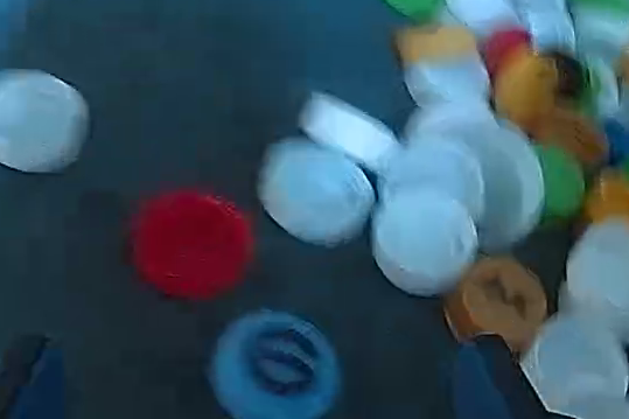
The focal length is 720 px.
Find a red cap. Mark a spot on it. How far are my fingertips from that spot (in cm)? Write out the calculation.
Where the fingertips would meet: at (250, 355), depth ~ 13.1 cm
Red cap: at (190, 243), depth ~ 19.4 cm
Ahead = object depth - fingertip depth = 19.4 - 13.1 = 6.3 cm
Right of the fingertips ~ -1.6 cm
Down from the fingertips ~ -1.4 cm
Straight-line distance = sqrt(ahead**2 + right**2 + down**2) = sqrt(6.3**2 + (-1.6)**2 + (-1.4)**2) = 6.6 cm
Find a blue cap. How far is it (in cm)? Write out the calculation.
Pixel: (275, 371)
Opposite edges: (213, 357), (341, 389)
Apparent size = sqrt((341 - 213)**2 + (389 - 357)**2) = 132 px
Actual size ~ 3.4 cm
Distance from the camera = focal length * actual size / apparent size = 720 * 3.4 / 132 = 18.5 cm
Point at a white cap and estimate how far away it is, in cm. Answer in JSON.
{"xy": [30, 120], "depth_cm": 21.3}
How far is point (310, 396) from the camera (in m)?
0.173
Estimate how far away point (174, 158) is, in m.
0.217
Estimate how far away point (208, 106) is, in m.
0.234
